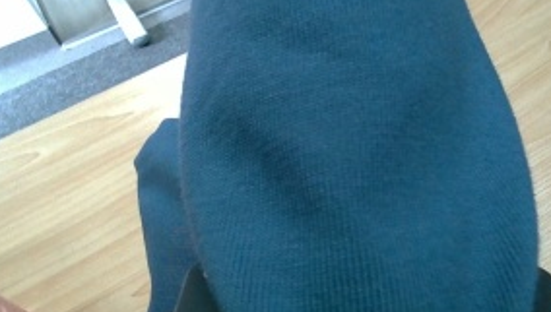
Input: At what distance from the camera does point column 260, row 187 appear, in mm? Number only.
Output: 67
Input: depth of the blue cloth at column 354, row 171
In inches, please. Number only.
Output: 2.4
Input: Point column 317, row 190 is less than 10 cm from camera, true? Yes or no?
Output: Yes
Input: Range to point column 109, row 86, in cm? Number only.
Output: 147.5
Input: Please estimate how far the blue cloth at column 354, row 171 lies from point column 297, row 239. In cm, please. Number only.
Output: 1.3
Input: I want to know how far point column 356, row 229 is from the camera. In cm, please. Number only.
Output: 6.0
